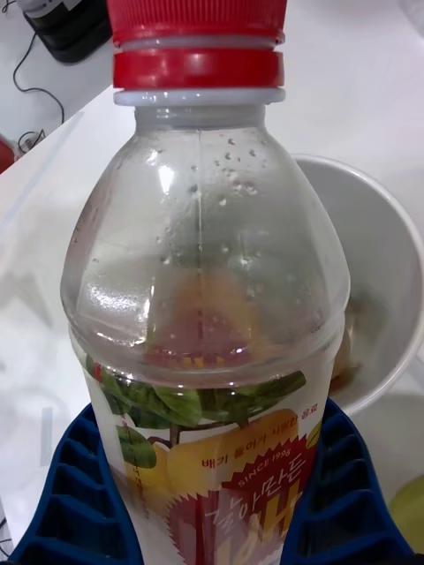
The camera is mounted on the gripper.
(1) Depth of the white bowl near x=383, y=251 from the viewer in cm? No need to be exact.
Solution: 27 centimeters
